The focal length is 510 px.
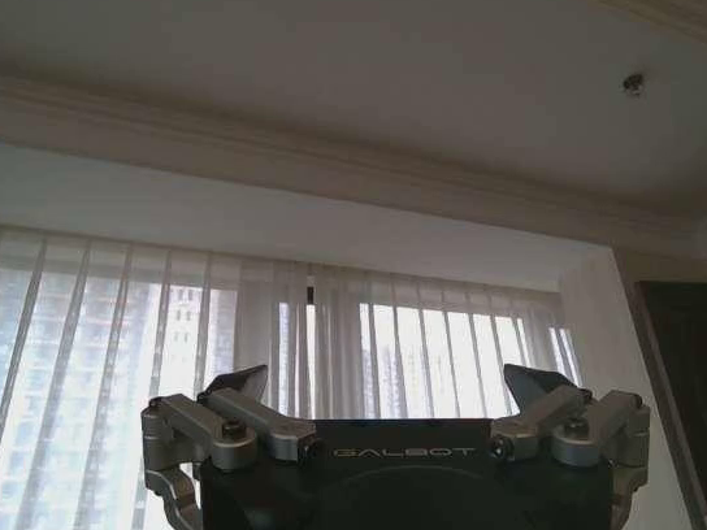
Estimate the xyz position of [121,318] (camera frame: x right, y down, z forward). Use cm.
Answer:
(-108.5, 25.1, 241.1)

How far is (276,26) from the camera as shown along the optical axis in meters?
1.578

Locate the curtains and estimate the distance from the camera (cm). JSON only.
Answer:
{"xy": [99, 366], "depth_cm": 229.8}

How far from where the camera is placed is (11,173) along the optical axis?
1.860 m

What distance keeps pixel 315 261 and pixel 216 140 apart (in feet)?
3.124

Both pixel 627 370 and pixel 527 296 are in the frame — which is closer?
pixel 627 370

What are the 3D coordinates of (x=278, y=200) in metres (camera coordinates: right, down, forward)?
(-0.302, -0.263, 2.083)

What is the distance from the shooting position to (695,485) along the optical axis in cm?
201.8

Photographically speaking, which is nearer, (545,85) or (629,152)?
(545,85)

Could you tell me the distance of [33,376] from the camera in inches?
86.30

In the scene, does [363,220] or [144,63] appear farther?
[363,220]

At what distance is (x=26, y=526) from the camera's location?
1983 mm

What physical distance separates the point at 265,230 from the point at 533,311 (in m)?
1.962

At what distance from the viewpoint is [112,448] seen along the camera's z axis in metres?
2.189

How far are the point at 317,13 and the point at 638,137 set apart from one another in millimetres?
1468

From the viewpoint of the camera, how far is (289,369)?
8.618 ft

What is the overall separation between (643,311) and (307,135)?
1695mm

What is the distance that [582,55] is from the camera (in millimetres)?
1705
